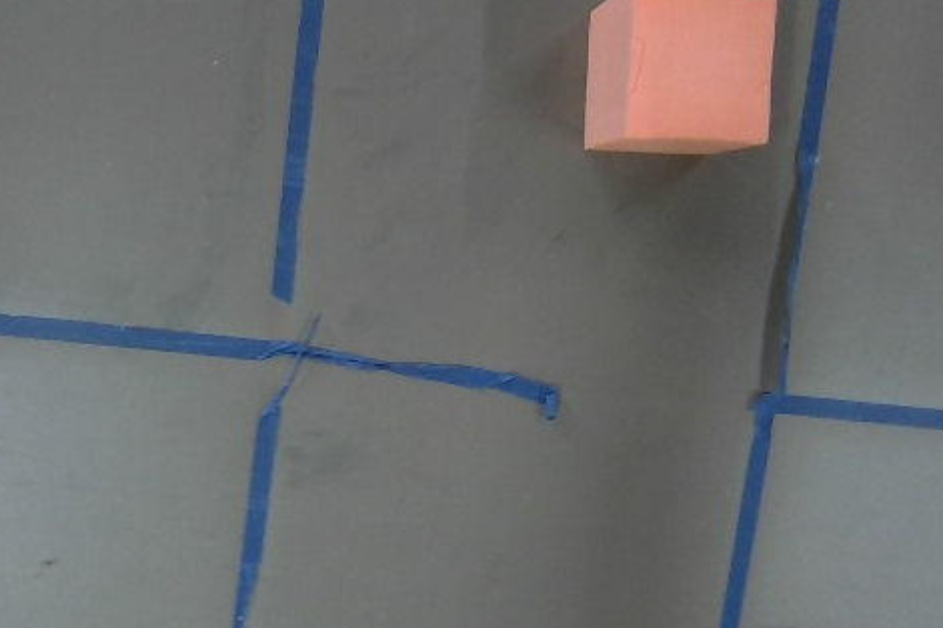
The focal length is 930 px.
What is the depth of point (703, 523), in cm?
45.8
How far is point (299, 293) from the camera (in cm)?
42.9
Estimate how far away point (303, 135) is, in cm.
42.1
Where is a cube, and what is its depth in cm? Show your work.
Position in the image: (681, 51)
Endpoints: (590, 62), (772, 72)
Span in pixels = sqrt((772 - 590)**2 + (72 - 62)**2) = 182 px
Actual span ~ 7.8 cm
Distance from the camera = focal length * actual span / span in pixels = 930 * 7.8 / 182 = 39.9 cm
